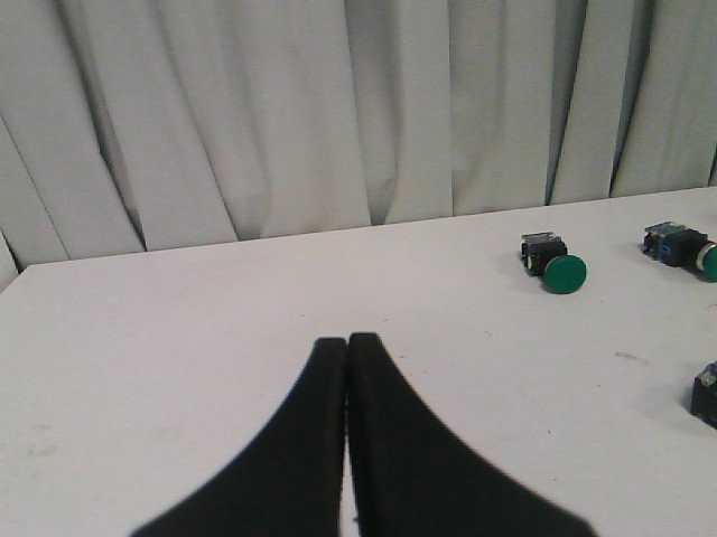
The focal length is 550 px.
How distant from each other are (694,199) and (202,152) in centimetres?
58.4

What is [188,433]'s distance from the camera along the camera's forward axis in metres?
0.392

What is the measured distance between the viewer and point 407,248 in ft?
2.034

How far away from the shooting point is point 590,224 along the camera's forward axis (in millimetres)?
637

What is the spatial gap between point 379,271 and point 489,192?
0.191 m

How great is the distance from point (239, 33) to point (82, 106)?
0.603 feet

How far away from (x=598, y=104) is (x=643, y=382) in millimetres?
343

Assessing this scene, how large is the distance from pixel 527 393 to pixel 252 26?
1.398 feet

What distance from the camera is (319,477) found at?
2.72 inches

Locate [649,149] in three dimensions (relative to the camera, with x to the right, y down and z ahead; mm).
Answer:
(345, -112, 657)

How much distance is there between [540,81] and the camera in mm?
599

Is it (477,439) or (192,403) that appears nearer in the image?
(477,439)

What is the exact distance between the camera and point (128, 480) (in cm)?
35.9

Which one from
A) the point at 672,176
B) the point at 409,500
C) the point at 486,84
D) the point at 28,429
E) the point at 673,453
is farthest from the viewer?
the point at 672,176

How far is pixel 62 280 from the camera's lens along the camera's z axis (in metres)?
0.629

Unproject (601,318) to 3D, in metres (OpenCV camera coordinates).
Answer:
(0.207, 0.064, 0.472)

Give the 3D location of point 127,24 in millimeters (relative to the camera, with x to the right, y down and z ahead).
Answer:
(-226, -215, 540)

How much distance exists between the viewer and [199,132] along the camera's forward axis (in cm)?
60.6

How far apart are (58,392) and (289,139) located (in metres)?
0.332

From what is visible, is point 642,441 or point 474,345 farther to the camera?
point 474,345

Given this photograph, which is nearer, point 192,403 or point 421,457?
point 421,457

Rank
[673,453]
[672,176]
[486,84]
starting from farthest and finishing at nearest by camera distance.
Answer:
[672,176]
[486,84]
[673,453]

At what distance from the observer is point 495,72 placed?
1.964 feet
